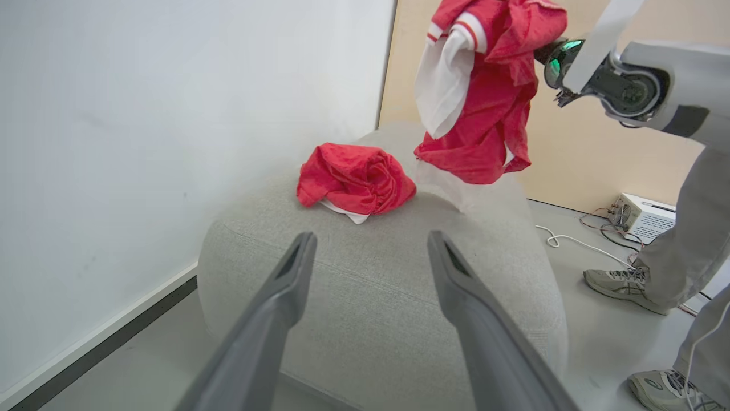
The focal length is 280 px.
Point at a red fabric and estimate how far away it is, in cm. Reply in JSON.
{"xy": [353, 174], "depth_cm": 41.6}
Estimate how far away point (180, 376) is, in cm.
52.2
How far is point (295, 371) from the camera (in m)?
0.44
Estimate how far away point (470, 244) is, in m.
0.41
